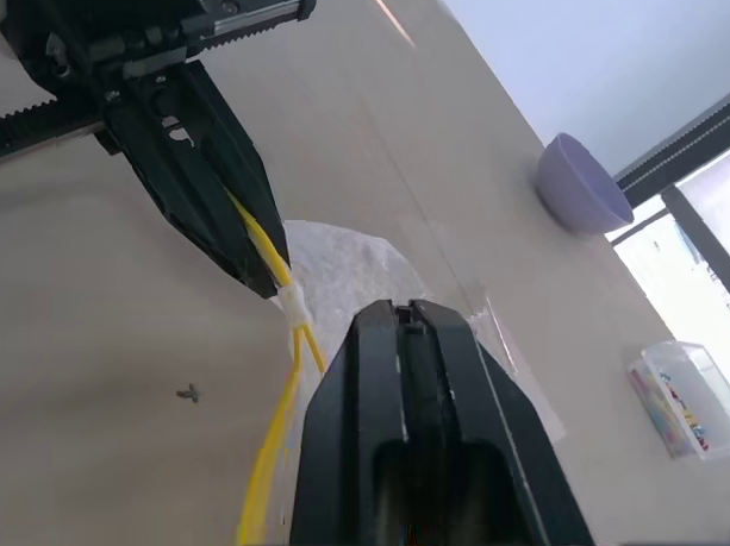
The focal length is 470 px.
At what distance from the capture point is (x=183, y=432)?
162 mm

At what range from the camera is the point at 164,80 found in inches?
5.68

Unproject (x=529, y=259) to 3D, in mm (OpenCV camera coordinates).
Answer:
(153, -12, 442)

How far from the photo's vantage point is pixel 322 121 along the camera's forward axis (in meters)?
0.339

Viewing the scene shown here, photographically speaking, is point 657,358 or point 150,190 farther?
point 657,358

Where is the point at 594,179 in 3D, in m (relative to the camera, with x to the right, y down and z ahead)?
(0.281, -0.116, 0.579)

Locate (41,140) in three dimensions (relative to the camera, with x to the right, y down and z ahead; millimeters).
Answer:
(-96, -39, 136)

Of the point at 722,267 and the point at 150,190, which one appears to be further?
the point at 722,267

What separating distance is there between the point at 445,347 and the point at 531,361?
299 mm

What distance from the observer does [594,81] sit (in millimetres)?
817

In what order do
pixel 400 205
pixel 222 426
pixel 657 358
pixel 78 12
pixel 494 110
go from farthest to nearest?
pixel 494 110
pixel 657 358
pixel 400 205
pixel 222 426
pixel 78 12

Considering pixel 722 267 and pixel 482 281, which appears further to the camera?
pixel 722 267

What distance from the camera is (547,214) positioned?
0.542 metres

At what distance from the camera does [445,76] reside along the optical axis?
1.910 ft

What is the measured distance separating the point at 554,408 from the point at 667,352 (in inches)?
7.99

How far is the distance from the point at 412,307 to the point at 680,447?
434 mm

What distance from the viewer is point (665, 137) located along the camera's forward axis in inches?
30.23

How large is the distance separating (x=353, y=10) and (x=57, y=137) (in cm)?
44.6

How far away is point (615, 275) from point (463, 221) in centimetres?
28.3

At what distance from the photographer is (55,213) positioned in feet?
0.568

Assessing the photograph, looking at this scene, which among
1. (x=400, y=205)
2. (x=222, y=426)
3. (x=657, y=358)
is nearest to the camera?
(x=222, y=426)

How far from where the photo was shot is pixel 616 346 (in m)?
0.462

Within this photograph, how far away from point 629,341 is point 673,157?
43.1cm
